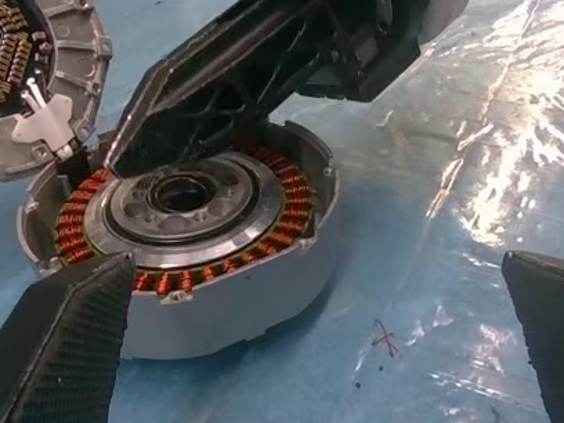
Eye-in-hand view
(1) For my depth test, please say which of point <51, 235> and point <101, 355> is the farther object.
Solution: point <51, 235>
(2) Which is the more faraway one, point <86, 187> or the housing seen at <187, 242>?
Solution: point <86, 187>
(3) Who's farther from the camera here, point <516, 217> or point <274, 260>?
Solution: point <516, 217>
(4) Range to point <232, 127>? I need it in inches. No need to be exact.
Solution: 6
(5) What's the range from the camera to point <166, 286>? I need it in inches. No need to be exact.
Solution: 5
